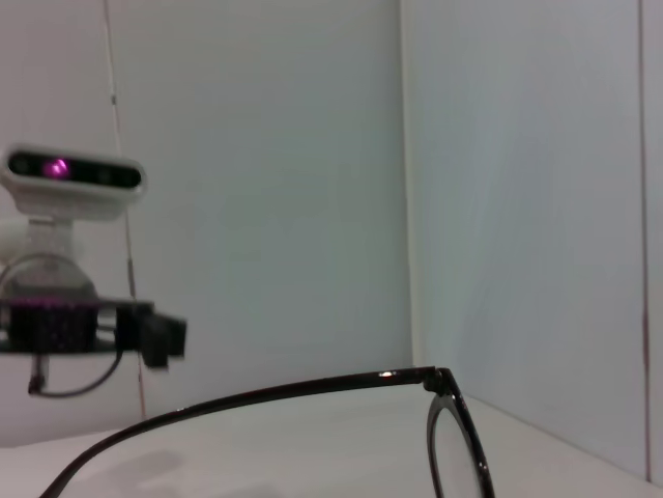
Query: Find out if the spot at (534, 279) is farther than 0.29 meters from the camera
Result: Yes.
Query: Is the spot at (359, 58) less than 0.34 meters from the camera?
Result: No.
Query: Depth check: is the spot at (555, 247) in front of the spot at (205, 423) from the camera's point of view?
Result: Yes.
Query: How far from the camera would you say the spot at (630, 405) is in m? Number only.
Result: 0.582
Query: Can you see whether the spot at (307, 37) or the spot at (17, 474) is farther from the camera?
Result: spot at (307, 37)
